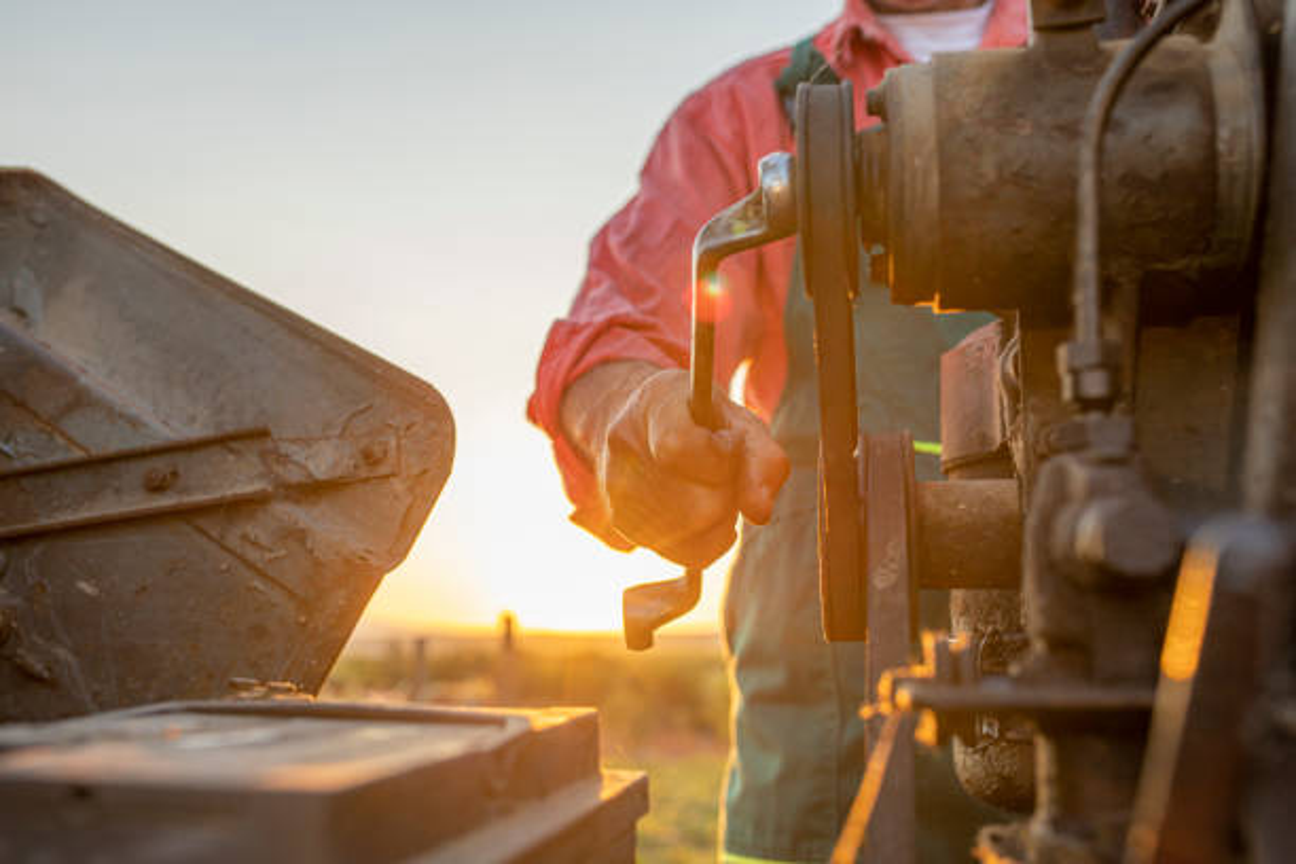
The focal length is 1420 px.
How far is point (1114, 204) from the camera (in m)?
0.614
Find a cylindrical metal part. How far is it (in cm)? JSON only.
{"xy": [1028, 168], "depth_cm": 62.1}
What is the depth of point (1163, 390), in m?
0.646
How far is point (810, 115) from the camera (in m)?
0.664
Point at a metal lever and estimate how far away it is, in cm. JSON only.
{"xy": [702, 361], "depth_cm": 76.3}
